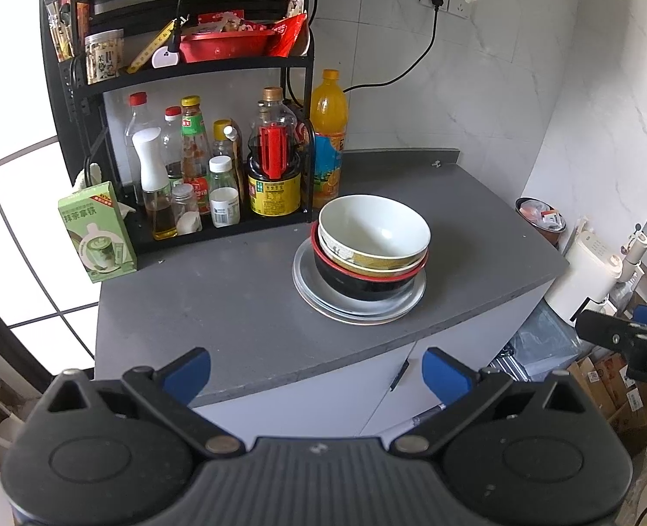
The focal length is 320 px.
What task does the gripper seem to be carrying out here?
It seems to be handling or stacking dishes on a countertop.
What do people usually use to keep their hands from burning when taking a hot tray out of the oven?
Oven mitts
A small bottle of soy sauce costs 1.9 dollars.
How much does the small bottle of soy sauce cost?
The small bottle of soy sauce costs 1.9 dollars.
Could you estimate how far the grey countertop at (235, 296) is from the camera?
Approx. 48.9 cm.
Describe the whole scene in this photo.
A grey countertop holds a stack of bowls and plates beside a black rack filled with bottles and jars. Behind it are pale marble-look walls with a black cable running across, and various household items are gathered on the right. A dark gripper with blue pads fills the bottom of the view.
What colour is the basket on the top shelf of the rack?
Bright red
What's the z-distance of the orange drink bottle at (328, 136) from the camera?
Approx. 57.2 cm.
